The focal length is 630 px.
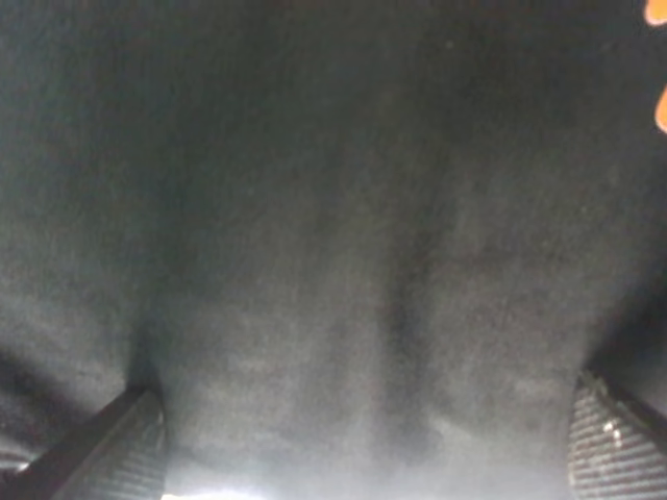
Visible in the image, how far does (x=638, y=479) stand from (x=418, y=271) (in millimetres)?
47

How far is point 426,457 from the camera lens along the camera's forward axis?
0.131 metres

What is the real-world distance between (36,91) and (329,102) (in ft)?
0.143

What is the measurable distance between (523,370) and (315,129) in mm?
61

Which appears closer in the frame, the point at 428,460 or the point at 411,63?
the point at 411,63

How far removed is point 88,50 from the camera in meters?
0.092

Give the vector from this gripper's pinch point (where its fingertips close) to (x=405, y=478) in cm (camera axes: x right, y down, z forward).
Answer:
(1.1, 1.7, 1.0)

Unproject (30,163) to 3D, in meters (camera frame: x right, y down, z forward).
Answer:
(-0.048, -0.014, 0.100)

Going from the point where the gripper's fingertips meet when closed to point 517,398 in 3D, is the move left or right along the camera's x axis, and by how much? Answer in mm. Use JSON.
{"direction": "right", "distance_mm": 31}

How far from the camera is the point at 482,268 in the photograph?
0.110 metres

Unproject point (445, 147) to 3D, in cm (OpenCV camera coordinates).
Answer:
(1.7, -1.7, 9.9)

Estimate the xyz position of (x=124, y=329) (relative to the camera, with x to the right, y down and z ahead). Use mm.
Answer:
(-39, 14, 115)

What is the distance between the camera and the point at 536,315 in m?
0.115

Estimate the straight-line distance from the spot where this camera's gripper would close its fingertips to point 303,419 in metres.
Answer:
0.011

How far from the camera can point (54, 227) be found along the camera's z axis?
10.5 centimetres

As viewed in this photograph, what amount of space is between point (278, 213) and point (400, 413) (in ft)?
0.159

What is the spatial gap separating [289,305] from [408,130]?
0.124 ft

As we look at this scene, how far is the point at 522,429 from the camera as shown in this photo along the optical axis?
0.127 meters

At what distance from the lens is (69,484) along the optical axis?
0.285 ft

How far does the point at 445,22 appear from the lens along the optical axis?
90mm

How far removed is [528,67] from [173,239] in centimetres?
6.2

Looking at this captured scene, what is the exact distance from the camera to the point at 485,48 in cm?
9.2

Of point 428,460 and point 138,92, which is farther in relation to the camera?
point 428,460
